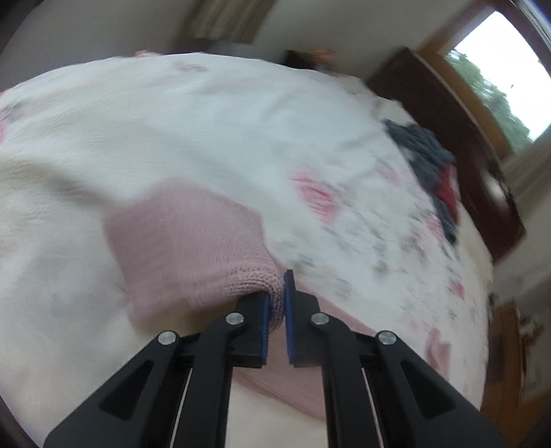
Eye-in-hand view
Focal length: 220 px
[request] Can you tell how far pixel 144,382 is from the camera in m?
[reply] 0.046 m
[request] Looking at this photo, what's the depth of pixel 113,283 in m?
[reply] 0.135 m
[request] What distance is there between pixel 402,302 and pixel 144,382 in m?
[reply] 0.434 m
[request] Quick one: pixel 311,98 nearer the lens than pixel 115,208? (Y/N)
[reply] N
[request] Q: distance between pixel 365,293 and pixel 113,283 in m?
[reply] 0.326 m
